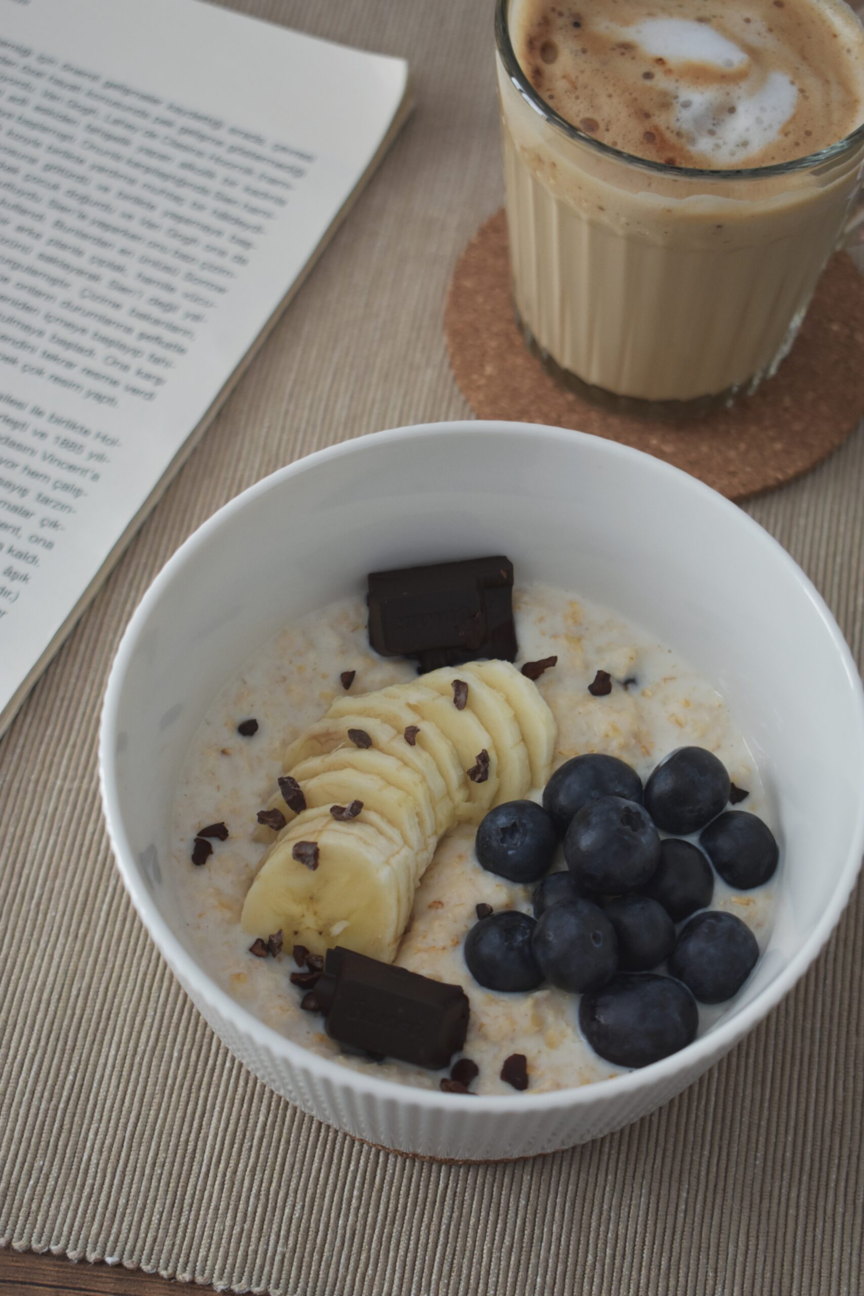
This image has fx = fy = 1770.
lens-to-creamy oatmeal porridge located at x=452, y=875 distance:
32.9 centimetres
the sliced banana located at x=333, y=889 physical width:
2.9 centimetres
width of the dark chocolate chunk located at x=392, y=1010:
1.5 centimetres
required jaw opening for the blueberry located at x=639, y=1019:
2.0 centimetres
the sliced banana located at x=333, y=889 depth from viewpoint:
31.3 centimetres
